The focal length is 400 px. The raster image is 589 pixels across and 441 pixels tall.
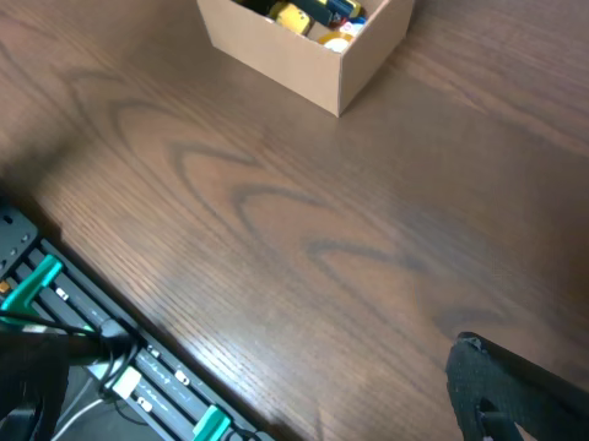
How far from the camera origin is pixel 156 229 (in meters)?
0.423

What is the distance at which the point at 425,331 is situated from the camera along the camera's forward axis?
1.228ft

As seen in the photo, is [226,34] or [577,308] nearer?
[577,308]

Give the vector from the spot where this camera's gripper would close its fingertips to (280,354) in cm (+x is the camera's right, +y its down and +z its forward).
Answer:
(-0.3, 9.2, 28.1)

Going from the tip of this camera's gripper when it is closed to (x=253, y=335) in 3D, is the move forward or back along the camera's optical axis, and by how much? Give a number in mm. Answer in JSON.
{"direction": "forward", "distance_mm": 288}

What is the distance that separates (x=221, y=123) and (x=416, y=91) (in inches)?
8.70

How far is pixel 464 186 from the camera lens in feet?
1.362

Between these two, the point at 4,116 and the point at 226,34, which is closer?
the point at 226,34

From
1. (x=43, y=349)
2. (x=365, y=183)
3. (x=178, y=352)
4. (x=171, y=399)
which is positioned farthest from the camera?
(x=365, y=183)

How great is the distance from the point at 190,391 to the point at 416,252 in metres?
0.248

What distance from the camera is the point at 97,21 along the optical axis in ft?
1.722

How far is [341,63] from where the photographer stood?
36.8cm

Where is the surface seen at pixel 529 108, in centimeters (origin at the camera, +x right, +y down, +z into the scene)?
(24.2, -11.7, 43.7)

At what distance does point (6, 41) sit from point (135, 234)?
38.2 cm

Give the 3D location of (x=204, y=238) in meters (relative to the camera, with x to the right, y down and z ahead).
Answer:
(-0.096, 0.019, 0.416)

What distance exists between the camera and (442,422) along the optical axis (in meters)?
0.350

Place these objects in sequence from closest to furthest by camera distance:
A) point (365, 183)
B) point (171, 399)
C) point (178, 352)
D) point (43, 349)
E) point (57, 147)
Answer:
point (43, 349) < point (171, 399) < point (178, 352) < point (365, 183) < point (57, 147)

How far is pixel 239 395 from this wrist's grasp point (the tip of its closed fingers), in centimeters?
30.3

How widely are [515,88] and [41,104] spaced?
0.568 metres

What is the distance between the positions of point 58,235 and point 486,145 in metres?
0.474

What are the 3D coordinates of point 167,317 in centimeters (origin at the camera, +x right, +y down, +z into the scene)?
(-12.9, 9.9, 39.2)

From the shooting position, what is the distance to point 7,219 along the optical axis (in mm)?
408

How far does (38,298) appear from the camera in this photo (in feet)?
1.280

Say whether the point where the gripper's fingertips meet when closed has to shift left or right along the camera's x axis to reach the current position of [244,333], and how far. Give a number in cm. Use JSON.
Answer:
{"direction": "left", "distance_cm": 3.8}

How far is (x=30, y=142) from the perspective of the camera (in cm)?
47.1

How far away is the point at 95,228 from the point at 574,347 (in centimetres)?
47.7

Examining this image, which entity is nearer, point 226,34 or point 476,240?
point 476,240
